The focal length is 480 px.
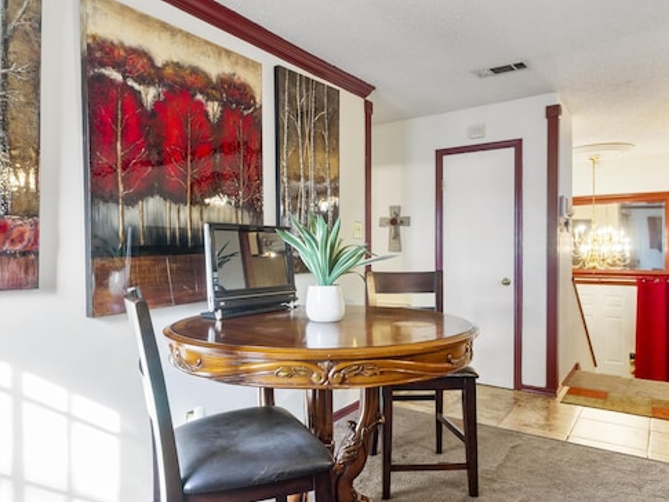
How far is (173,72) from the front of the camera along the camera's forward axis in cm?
219

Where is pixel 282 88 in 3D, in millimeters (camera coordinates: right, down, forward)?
(-323, -983, 2917)

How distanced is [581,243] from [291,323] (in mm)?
6204

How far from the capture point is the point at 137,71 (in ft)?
6.61

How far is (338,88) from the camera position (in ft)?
11.5

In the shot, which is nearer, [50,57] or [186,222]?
[50,57]

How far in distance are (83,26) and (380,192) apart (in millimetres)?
3353

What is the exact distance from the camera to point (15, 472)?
1.60 meters

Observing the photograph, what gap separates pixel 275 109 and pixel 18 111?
1523mm

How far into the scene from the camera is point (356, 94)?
3734mm

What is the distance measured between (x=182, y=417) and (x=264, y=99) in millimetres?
1803

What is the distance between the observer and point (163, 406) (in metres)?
1.18

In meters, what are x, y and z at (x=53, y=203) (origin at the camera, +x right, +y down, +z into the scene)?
(-1.06, -0.18, 1.74)

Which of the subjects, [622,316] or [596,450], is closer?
[596,450]

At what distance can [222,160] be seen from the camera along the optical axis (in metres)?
2.49

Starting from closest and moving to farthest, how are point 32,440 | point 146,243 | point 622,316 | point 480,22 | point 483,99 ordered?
point 32,440
point 146,243
point 480,22
point 483,99
point 622,316

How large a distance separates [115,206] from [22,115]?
18.2 inches

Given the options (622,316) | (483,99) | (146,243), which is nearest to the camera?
(146,243)

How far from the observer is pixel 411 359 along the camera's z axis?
1.39 metres

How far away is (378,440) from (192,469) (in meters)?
1.79

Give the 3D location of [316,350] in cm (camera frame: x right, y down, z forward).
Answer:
(-5, 27, 130)

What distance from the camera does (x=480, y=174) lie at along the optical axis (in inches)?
169

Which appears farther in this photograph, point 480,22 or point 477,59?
point 477,59
